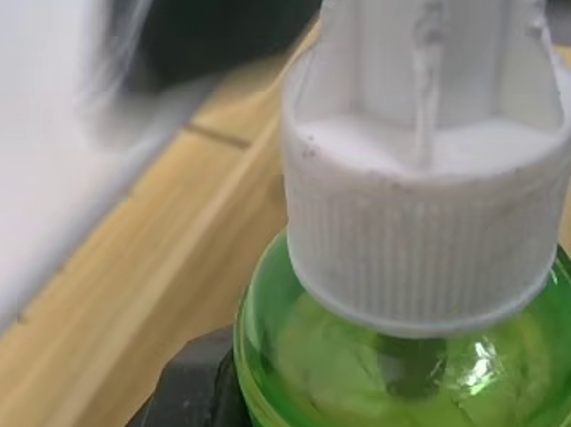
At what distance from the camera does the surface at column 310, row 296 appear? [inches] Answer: It's roughly 2.6 in from the lens.
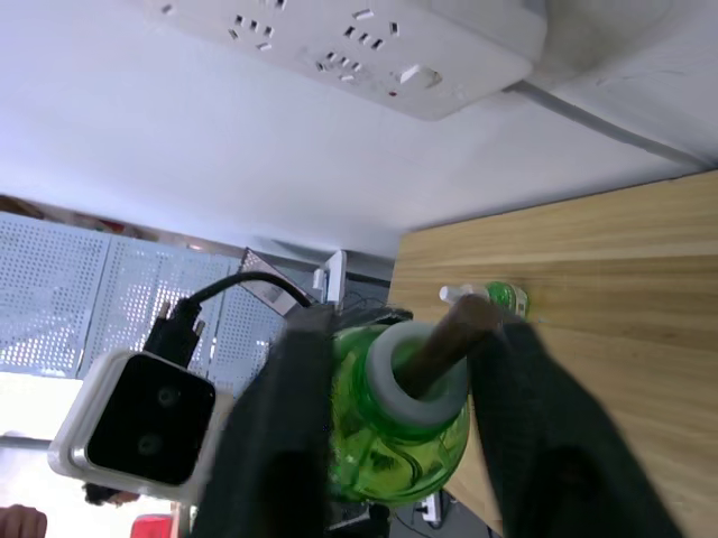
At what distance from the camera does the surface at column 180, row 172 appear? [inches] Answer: It's roughly 23.7 in from the lens.
